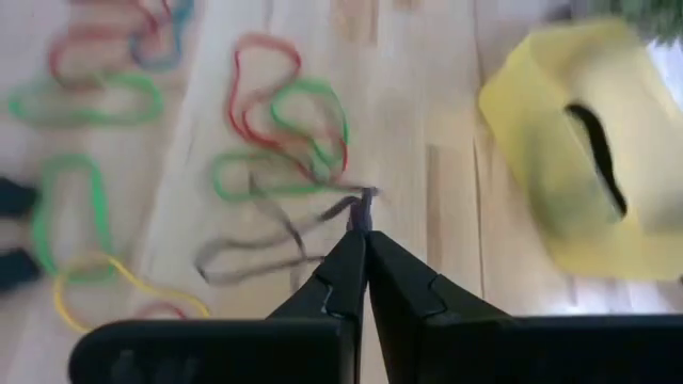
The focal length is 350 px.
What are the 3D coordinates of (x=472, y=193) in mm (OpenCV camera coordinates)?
(103, 3, 269)

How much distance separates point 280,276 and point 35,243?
0.129 m

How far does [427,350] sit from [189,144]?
0.200 metres

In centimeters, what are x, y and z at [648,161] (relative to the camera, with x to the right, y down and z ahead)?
(26.4, -2.4, 29.3)

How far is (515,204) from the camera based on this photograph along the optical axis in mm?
278

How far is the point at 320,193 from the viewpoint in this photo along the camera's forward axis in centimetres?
23.4

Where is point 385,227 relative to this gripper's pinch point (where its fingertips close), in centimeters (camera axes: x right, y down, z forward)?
(2.2, 0.7, 13.0)

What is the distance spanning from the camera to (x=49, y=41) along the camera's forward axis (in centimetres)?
21.2

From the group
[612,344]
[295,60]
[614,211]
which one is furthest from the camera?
[295,60]

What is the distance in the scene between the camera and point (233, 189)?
21.8cm

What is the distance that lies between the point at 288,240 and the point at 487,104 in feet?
0.646

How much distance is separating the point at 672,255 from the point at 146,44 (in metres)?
0.392

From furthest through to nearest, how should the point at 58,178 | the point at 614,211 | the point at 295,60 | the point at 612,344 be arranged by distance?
the point at 295,60 > the point at 614,211 > the point at 58,178 > the point at 612,344

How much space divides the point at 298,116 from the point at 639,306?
1.037 ft

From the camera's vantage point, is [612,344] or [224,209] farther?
[224,209]

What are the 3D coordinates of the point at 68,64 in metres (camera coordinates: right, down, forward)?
(-0.166, -0.077, 0.212)

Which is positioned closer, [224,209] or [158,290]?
[158,290]

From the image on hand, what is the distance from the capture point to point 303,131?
24.4cm

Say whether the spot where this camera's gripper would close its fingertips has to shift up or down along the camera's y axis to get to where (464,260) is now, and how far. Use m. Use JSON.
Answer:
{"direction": "down", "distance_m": 0.032}

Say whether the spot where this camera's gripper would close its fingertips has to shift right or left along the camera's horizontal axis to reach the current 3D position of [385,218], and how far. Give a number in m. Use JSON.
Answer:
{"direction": "right", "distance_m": 0.022}

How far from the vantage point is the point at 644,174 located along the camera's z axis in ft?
0.978

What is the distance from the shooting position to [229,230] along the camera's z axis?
21.0cm

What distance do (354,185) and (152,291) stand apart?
0.139 metres

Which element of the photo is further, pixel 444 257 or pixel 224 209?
pixel 444 257

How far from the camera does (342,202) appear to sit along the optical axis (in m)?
0.236

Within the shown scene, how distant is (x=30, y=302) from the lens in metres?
0.172

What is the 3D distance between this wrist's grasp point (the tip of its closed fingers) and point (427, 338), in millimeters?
49
